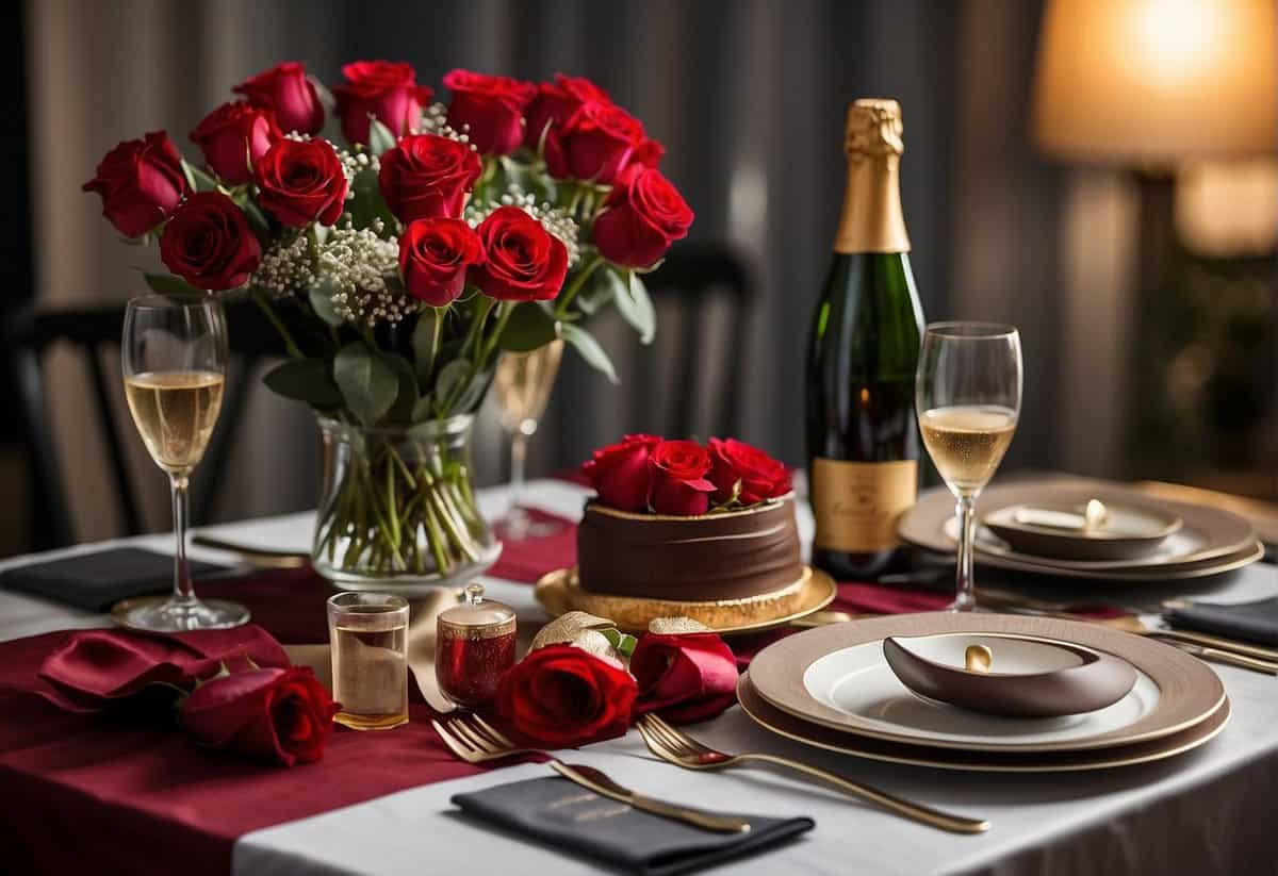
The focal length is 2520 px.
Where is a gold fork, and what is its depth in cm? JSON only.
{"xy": [718, 761], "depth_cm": 135.3}
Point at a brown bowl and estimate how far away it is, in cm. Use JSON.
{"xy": [1016, 688], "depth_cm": 135.7}
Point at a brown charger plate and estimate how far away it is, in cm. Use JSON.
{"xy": [973, 758], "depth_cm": 132.2}
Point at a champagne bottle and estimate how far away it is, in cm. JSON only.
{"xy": [864, 360], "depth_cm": 178.5}
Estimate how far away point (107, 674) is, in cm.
145.1
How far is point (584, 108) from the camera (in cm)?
166.9
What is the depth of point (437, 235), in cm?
152.4
